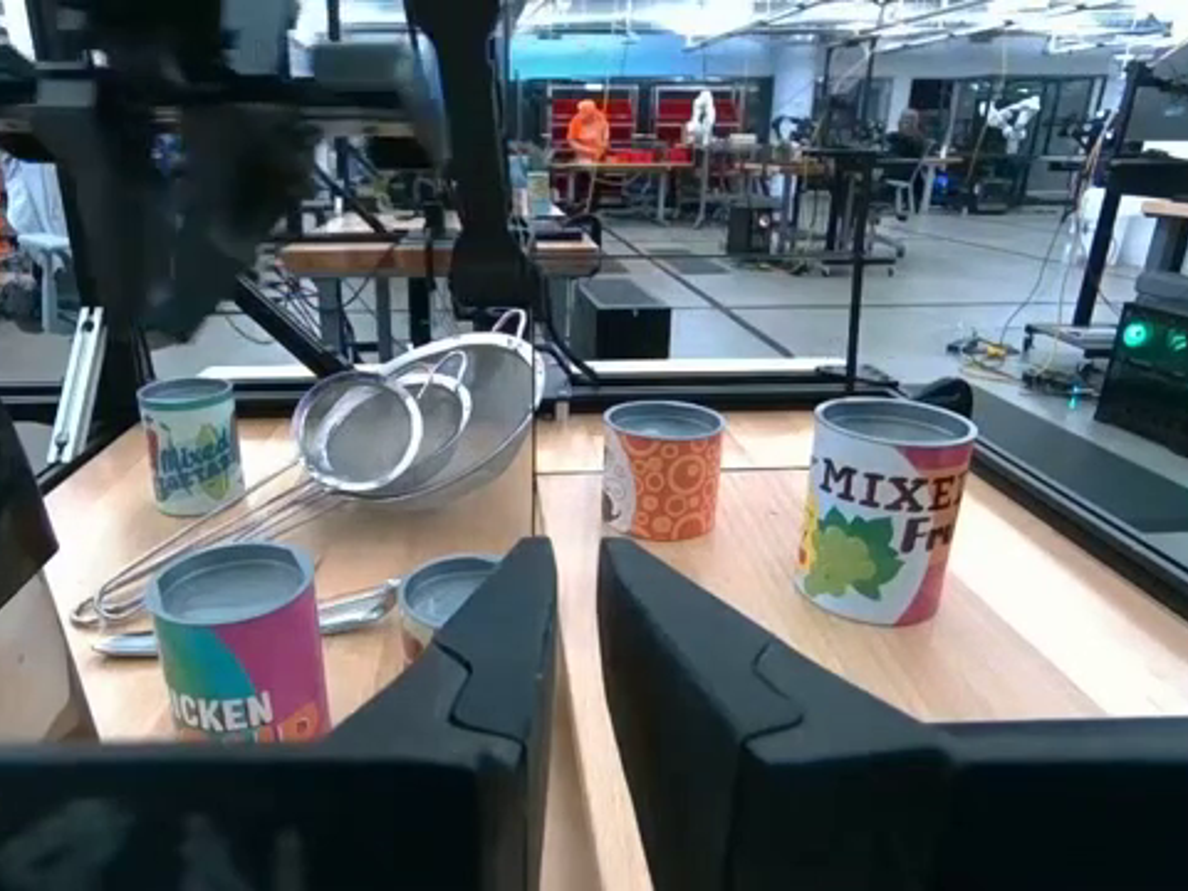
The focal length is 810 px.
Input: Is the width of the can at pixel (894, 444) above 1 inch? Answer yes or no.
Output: Yes
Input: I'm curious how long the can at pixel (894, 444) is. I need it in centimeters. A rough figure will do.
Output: The span of the can at pixel (894, 444) along its longest direction is 10 centimeters.
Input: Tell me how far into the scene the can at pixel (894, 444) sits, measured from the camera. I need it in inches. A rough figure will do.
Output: The distance between the lens and the can at pixel (894, 444) is 13 inches.
